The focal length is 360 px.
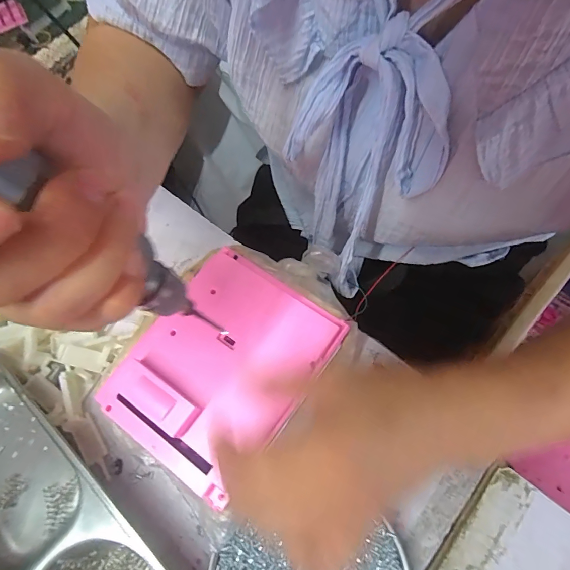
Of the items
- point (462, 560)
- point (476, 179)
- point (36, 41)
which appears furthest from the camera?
point (36, 41)

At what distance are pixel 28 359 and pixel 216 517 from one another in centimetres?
20.6

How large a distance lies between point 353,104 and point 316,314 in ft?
0.484

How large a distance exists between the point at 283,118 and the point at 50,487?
1.122 feet

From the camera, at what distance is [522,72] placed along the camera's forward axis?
17.2 cm

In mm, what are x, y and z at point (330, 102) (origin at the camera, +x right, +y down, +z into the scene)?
(27, -106, 217)

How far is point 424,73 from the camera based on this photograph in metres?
0.192

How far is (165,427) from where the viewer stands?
0.236 metres

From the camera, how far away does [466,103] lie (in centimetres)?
19.7

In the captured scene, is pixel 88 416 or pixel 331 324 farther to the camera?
pixel 88 416

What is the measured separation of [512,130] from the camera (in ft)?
0.624

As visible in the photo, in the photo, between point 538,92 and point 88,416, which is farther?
point 88,416

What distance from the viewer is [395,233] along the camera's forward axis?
29.9 centimetres

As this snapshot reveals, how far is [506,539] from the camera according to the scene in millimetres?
249

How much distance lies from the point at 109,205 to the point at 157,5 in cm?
20.7

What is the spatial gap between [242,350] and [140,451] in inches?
4.50

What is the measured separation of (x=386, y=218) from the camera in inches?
11.49

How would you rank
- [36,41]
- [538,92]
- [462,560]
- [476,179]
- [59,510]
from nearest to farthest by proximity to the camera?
1. [538,92]
2. [476,179]
3. [462,560]
4. [59,510]
5. [36,41]

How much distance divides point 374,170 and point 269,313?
127mm

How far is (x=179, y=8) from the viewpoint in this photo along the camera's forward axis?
0.259 metres

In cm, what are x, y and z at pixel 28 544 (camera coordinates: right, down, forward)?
(-19.8, 20.1, 27.4)

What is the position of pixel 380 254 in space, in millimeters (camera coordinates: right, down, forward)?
(99, -31, 377)
